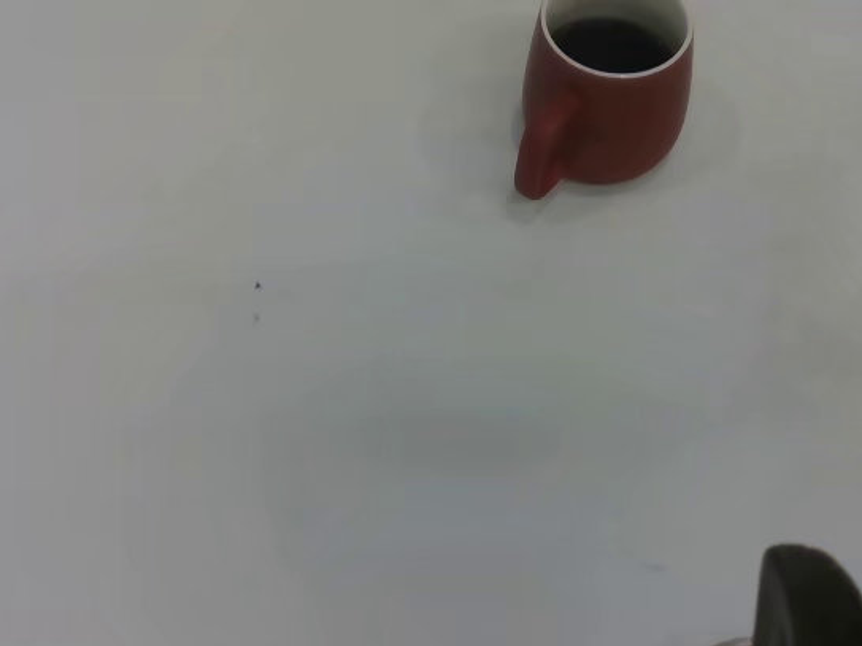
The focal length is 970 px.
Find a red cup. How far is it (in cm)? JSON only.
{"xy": [611, 97], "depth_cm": 50.1}
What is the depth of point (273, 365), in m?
0.519
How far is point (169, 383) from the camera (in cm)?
51.4
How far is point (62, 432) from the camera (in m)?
0.502
